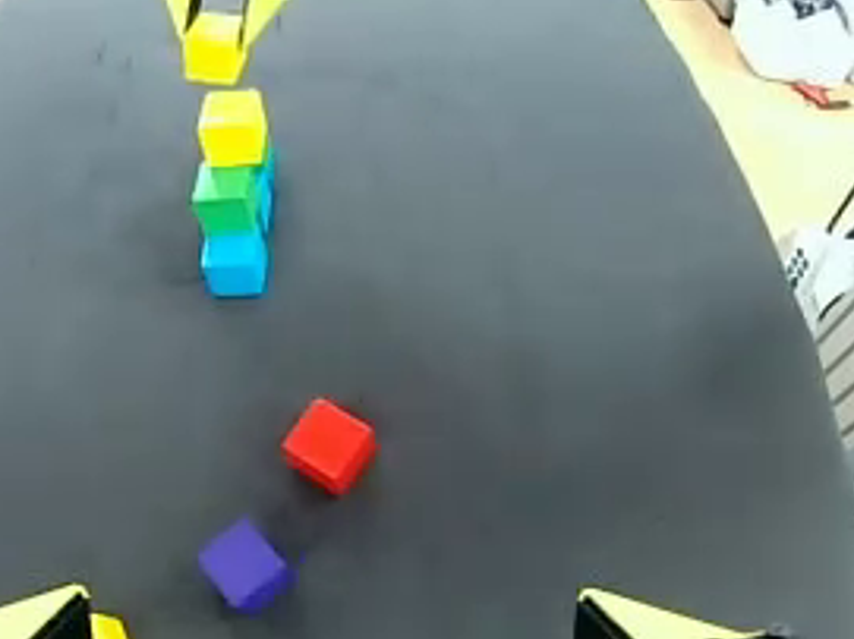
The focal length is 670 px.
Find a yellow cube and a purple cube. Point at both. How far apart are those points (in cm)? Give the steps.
Yellow cube: pixel (231, 130), depth: about 33.1 cm
Purple cube: pixel (241, 561), depth: about 28.0 cm
Gap across the image: about 20.9 cm
Depth gap = 33.1 - 28.0 = 5.1 cm
Total distance = sqrt(gap across the image^2 + depth gap^2) = sqrt(20.9^2 + 5.1^2) = 21.5 cm
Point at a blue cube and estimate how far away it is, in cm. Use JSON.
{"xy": [231, 256], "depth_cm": 35.9}
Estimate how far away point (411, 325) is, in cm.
36.4
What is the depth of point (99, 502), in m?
0.329
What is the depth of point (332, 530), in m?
0.313
